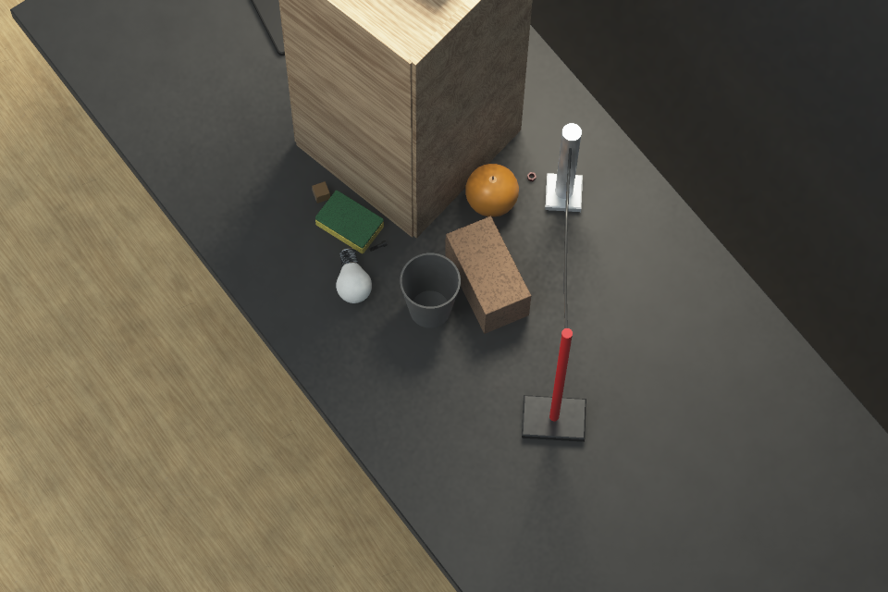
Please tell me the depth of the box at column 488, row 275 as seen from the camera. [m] 3.47
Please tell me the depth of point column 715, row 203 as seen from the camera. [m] 4.10
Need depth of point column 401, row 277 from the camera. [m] 3.43
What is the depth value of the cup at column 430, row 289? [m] 3.53
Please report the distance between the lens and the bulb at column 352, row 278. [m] 3.49
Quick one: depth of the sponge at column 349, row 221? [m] 3.56
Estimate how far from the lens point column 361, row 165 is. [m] 3.50
